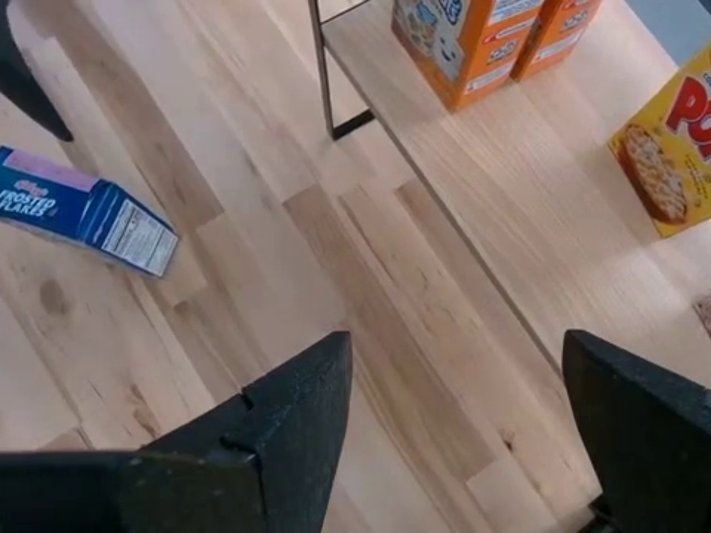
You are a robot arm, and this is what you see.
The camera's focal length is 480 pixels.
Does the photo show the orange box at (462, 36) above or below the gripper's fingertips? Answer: The orange box at (462, 36) appears above the gripper's fingertips in the photo.
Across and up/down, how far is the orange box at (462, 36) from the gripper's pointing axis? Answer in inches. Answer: Move 0.5 inches right and 3.1 inches up.
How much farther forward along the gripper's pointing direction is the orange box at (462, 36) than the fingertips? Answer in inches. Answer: Around 6.7 inches to go.
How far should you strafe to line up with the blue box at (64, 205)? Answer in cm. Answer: From here, 22.3 centimeters left.
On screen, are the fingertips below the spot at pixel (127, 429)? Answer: No.
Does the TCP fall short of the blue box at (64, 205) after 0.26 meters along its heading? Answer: No
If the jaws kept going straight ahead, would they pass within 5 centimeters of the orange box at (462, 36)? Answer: No
